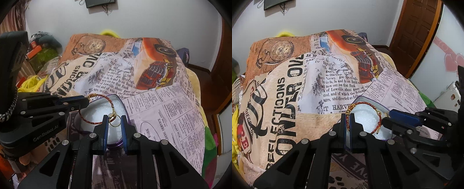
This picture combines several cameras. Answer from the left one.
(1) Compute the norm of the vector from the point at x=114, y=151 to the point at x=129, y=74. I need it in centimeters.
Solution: 18.9
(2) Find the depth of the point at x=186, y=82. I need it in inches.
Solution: 8.9
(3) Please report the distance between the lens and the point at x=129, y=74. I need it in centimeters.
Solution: 23.7
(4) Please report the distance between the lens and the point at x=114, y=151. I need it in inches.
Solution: 5.1
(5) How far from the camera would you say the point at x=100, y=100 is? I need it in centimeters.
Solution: 17.9
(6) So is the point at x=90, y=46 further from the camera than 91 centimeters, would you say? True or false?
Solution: false
